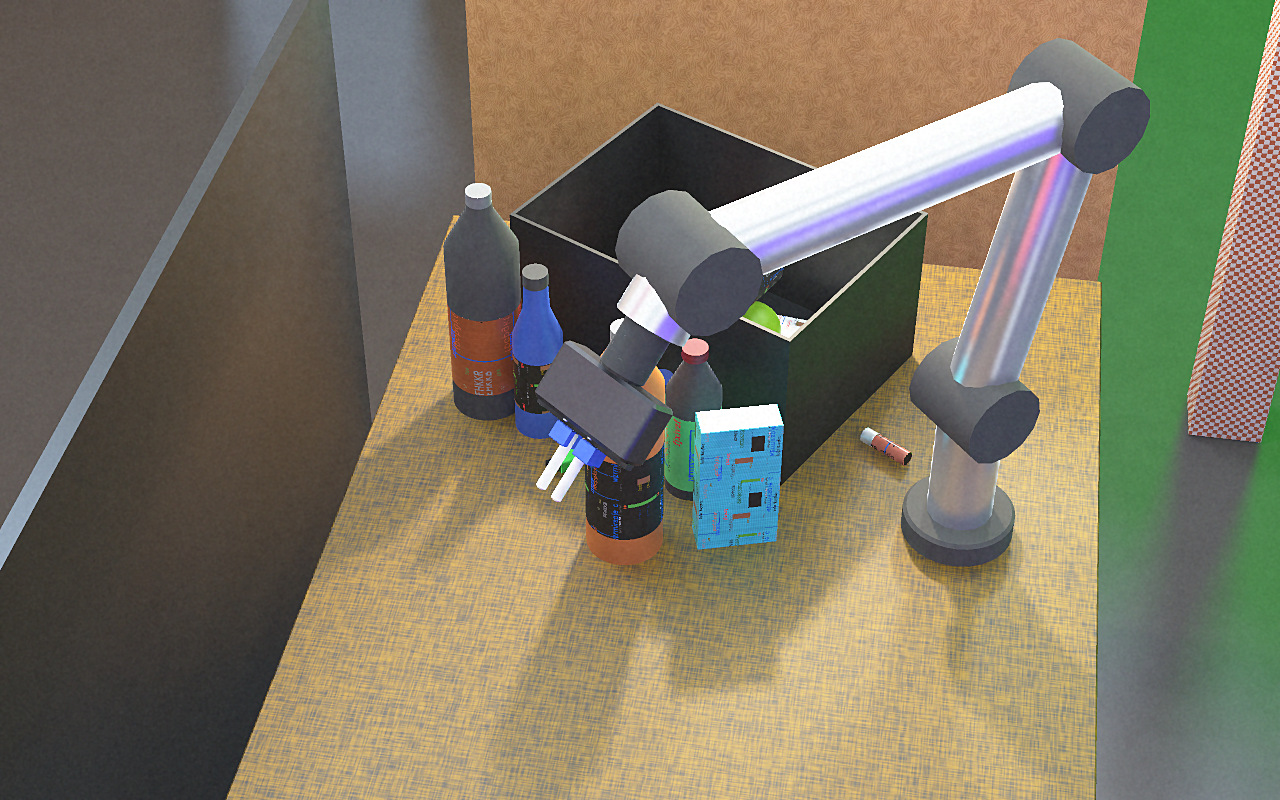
Along the camera's viewing axis, the battery located at (x=886, y=446) is 2.60 m out.
The distance of the bottle located at (x=534, y=352) from the spot at pixel (x=1033, y=202) is about 0.63 m.
In the real scene, the box located at (x=737, y=476) and the battery located at (x=886, y=446) are separated by 0.26 m, point to point.
The z-distance from the camera to the bottle located at (x=534, y=352) is 2.54 m.
From the lens, the box located at (x=737, y=476) is about 2.42 m away.
Seen from the camera, of the spot at pixel (x=585, y=425) and the spot at pixel (x=704, y=186) the further one is the spot at pixel (x=704, y=186).
